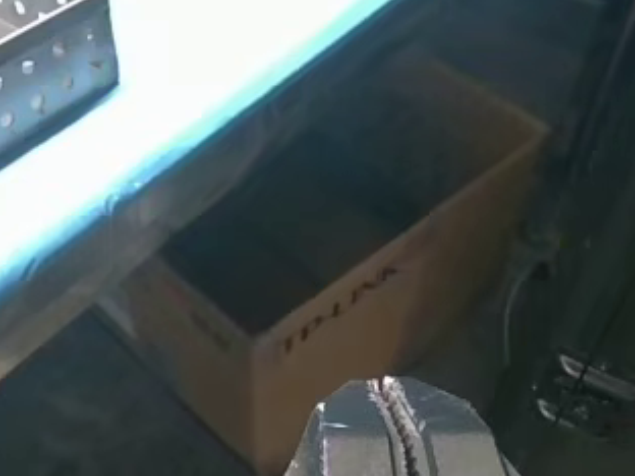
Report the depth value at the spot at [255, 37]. Roughly 14.2 inches.
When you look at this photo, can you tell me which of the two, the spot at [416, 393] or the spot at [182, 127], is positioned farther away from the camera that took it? The spot at [182, 127].
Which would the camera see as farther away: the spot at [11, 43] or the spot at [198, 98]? The spot at [198, 98].
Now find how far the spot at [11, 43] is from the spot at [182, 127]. Roughly 2.8 inches.
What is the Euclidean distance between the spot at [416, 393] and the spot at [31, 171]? Roughly 9.7 inches.
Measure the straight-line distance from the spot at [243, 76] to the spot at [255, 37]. Roughly 1.0 inches.
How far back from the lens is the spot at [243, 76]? Roughly 13.7 inches.
